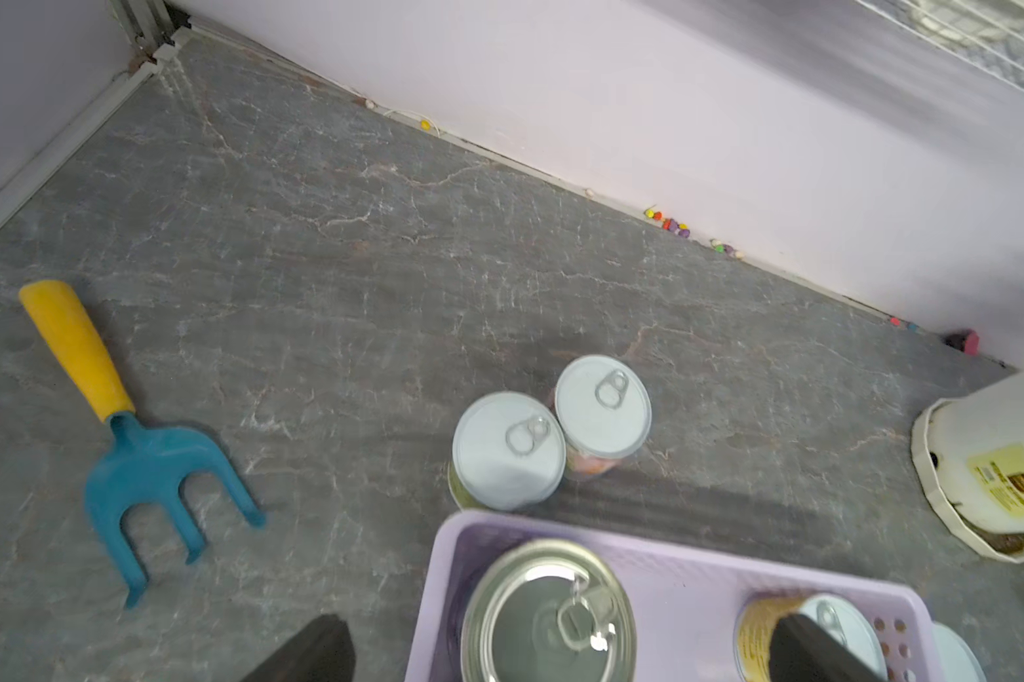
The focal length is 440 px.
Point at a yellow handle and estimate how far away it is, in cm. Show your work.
Location: (52, 304)
Opposite edges: (38, 281), (115, 412)
Apparent span = sqrt((115 - 38)^2 + (412 - 281)^2) = 152 px
True span ≈ 9.9 cm
Depth = focal length * true span / apparent span = 440 * 9.9 / 152 = 28.7 cm
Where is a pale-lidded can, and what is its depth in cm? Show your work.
Location: (550, 620)
Opposite edges: (461, 650), (635, 650)
Apparent span = 635 - 461 = 174 px
True span ≈ 8.2 cm
Depth = focal length * true span / apparent span = 440 * 8.2 / 174 = 20.7 cm
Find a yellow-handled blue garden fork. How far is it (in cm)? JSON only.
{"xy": [139, 473], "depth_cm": 27.4}
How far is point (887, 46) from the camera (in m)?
0.364
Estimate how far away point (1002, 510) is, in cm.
41.8
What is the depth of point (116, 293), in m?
0.318
